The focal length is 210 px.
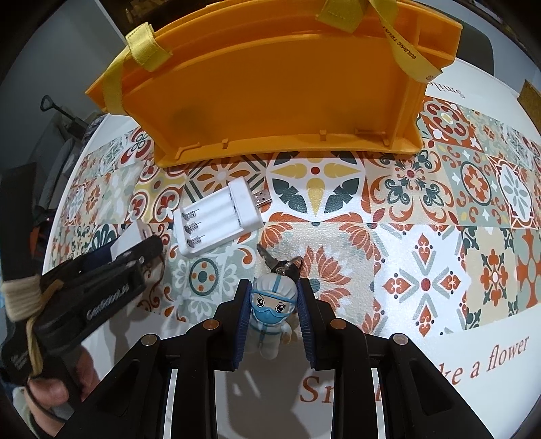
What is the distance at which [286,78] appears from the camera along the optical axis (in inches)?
4.48

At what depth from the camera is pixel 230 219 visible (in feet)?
0.58

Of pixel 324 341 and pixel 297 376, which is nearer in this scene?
pixel 324 341

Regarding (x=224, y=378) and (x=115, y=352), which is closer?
(x=224, y=378)

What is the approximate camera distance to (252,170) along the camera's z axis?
19.5 centimetres

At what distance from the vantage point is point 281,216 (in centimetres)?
17.2

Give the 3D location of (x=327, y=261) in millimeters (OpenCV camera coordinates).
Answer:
(40, 22, 152)

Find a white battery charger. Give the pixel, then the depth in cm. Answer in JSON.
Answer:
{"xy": [218, 218], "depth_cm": 17.8}

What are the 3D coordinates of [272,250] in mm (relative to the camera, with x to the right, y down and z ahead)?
(-1, 14, 164)

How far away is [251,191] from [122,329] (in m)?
0.21

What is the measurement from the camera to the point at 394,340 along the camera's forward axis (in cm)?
6.2

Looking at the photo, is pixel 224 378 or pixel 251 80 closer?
pixel 251 80

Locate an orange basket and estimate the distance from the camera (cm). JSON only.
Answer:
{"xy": [271, 88], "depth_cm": 12.5}

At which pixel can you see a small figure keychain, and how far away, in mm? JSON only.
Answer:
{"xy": [271, 316], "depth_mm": 101}

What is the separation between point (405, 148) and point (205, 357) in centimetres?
20.6

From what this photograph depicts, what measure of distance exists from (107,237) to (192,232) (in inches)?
6.28

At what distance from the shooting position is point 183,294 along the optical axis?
16.8 cm

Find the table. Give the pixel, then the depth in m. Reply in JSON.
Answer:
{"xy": [440, 236], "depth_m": 0.136}

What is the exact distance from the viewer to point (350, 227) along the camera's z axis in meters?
0.16

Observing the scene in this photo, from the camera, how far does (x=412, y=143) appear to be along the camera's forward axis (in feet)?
0.49
